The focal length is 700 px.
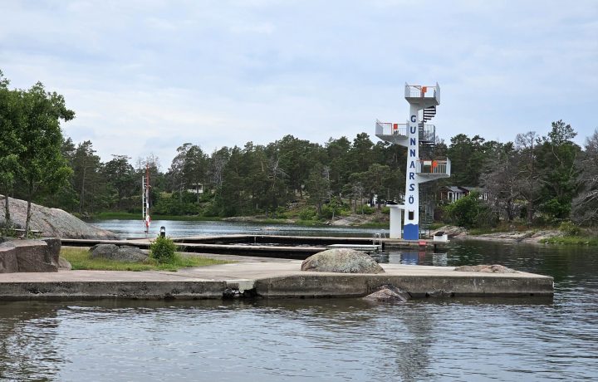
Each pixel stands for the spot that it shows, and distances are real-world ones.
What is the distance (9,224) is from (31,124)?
410 centimetres

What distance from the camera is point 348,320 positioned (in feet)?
57.6

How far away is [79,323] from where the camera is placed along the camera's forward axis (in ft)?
52.3

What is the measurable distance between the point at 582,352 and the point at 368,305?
260 inches

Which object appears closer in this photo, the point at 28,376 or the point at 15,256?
the point at 28,376

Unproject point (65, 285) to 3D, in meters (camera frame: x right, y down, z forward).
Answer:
(-6.29, 2.54, 18.88)

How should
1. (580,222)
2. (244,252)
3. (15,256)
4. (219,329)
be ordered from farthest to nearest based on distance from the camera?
(580,222), (244,252), (15,256), (219,329)

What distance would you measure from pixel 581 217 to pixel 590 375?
66134mm

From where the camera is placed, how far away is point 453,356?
14102 millimetres

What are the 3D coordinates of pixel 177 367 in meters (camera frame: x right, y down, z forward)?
(-2.18, 3.16, 12.55)

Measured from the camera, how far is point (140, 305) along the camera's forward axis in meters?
18.7

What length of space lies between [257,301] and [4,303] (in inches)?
266

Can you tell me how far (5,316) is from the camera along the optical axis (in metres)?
16.2

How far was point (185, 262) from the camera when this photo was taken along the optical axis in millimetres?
24984

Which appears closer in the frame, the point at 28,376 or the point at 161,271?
the point at 28,376

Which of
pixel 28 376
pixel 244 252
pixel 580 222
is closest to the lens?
pixel 28 376

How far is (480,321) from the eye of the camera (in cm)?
1803

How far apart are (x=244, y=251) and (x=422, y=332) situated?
20.7m

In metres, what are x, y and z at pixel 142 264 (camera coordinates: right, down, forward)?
(-5.29, 2.48, 23.70)

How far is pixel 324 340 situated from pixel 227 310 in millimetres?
4420

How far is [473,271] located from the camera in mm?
24609

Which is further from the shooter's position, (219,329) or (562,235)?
(562,235)

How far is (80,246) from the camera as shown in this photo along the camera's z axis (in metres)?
37.2
